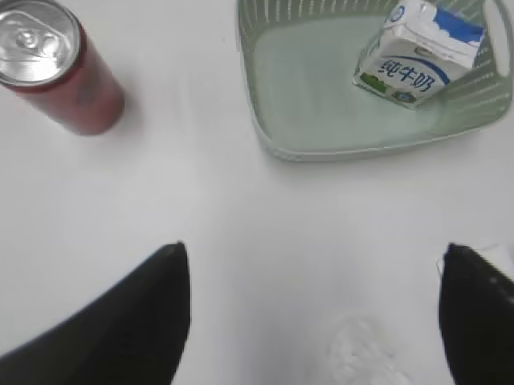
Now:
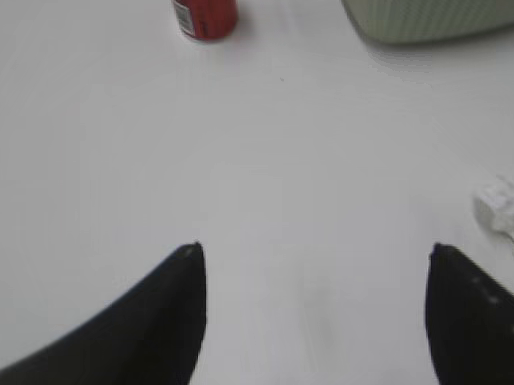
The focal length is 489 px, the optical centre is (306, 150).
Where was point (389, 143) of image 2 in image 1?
[273, 277]
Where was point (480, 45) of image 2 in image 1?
[384, 160]
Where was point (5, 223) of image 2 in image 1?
out of view
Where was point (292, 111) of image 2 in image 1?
[179, 232]
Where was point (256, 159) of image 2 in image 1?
hidden
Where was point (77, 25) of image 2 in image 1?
out of view
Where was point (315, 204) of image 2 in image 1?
hidden
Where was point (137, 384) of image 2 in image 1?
on the gripper
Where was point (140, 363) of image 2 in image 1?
on the gripper
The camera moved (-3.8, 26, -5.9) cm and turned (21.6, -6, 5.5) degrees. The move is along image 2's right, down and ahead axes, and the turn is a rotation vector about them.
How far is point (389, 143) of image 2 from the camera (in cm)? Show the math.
Same point in image 1: (273, 277)
Lens distortion: small
With the camera's turn undone = (273, 277) rotated by (-21.6, 6, -5.5) degrees = (348, 508)
Disparity in y = 508 - 143 = 365 px
Pixels from centre = 508 - 150 = 358 px
Depth = (focal length × move down - pixels from centre × move ahead) / disparity = (489 × 26 - 358 × (-5.9)) / 365 = (12714 - (-2112.2)) / 365 = 14826.2 / 365 = 40.6 cm
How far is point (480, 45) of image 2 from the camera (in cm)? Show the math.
Same point in image 1: (384, 160)
Lens distortion: small
With the camera's turn undone = (384, 160) rotated by (-21.6, 6, -5.5) degrees = (457, 346)
Disparity in y = 346 - 45 = 301 px
Pixels from centre = 346 - 150 = 196 px
Depth = (focal length × move down - pixels from centre × move ahead) / disparity = (489 × 26 - 196 × (-5.9)) / 301 = (12714 - (-1156.4)) / 301 = 13870.4 / 301 = 46.1 cm
